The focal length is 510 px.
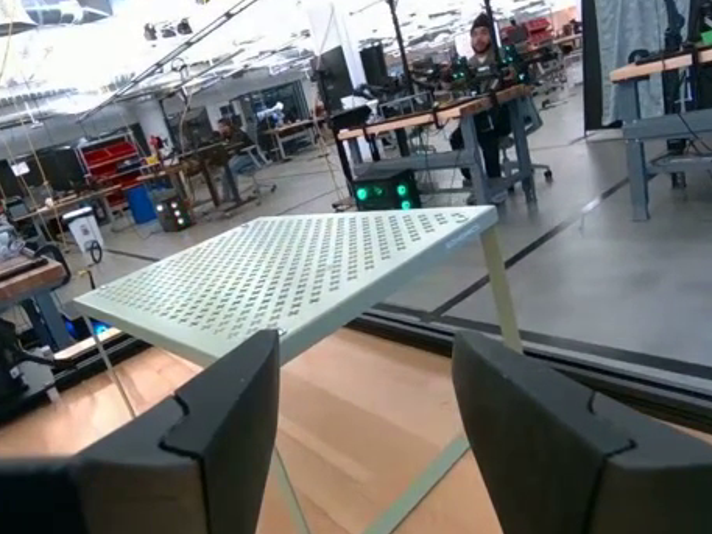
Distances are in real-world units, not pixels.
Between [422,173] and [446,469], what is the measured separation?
139.83 inches

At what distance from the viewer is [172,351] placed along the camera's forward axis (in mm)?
302

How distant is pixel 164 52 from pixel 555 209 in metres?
3.46

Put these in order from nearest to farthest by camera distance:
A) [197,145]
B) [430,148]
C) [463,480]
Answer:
[463,480]
[430,148]
[197,145]

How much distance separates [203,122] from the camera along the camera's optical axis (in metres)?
4.64

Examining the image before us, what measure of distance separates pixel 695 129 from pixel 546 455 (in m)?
3.00

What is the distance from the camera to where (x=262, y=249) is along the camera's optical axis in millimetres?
431

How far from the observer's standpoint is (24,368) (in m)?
0.68

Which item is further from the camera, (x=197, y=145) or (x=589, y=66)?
(x=589, y=66)

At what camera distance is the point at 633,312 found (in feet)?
6.82

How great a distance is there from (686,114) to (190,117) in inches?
149.77

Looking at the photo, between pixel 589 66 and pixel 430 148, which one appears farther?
pixel 589 66

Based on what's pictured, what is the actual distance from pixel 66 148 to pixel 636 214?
4.38 m

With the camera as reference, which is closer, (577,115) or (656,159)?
(656,159)

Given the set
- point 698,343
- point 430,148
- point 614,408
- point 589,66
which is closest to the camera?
point 614,408

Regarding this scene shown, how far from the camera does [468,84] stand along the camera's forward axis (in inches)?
135.31

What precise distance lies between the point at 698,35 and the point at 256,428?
10.219ft

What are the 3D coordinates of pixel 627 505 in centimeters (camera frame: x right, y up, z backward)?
(3.0, -2.6, -5.7)

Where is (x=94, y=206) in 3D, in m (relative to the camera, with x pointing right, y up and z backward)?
(-2.495, 0.579, -4.647)

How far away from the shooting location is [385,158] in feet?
12.02

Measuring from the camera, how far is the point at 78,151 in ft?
13.94

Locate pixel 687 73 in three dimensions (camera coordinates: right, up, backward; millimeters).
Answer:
(1598, 934, -2524)

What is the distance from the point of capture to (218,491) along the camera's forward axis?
2.46 inches
